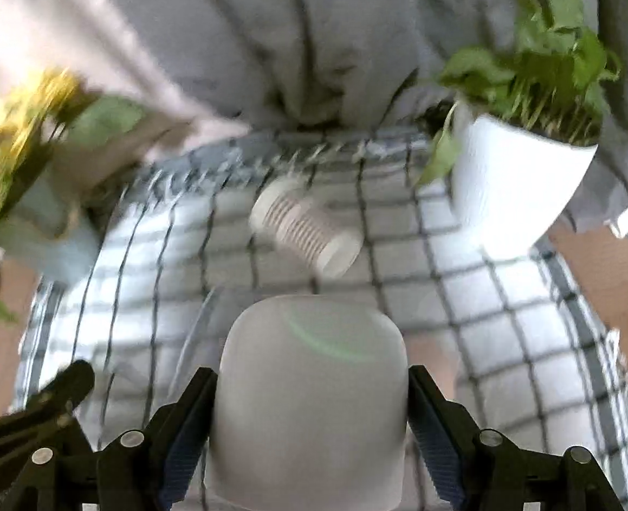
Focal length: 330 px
Depth difference? the spot at (382, 200) vs. the spot at (564, 355). Give it in cm. A rough figure will do. Reply in plain English.
The spot at (382, 200) sits deeper in the scene than the spot at (564, 355), by 14cm.
what depth is the spot at (194, 216) at
Give it in cm. A rough figure will do. Reply in plain English.
In camera coordinates, the spot at (194, 216) has a depth of 40cm.
What depth would a depth sensor at the camera report for the spot at (124, 155), in cm? A rough figure will do. Reply in plain English.
From the viewpoint of this photo, the spot at (124, 155) is 41cm away.
How far into the scene is the spot at (505, 448), counting from the camera, in cm? A rough figure will do. Reply in plain English.
The z-distance from the camera to the spot at (505, 448) is 6cm.
how about the spot at (452, 141), is it farther than 13cm from the camera
Yes.
